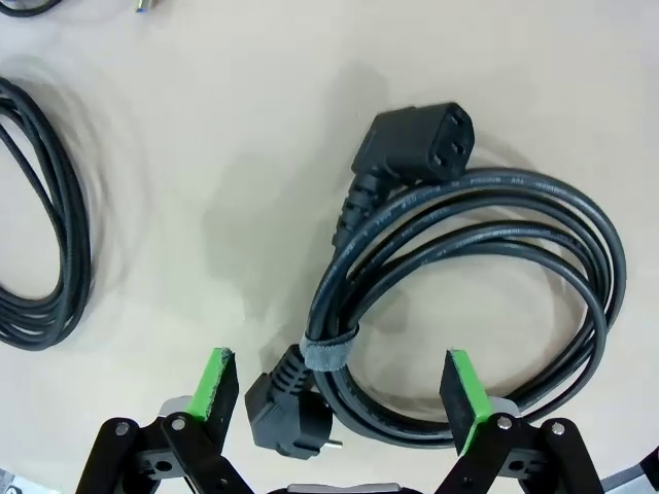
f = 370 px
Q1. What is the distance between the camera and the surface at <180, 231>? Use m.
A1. I'd say 0.151m.

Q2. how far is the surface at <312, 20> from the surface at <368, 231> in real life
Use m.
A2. Around 0.079m.

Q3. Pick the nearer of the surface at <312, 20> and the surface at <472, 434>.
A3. It's the surface at <472, 434>.

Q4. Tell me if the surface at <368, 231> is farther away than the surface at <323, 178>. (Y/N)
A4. N

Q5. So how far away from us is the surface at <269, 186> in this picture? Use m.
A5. Depth: 0.142m.

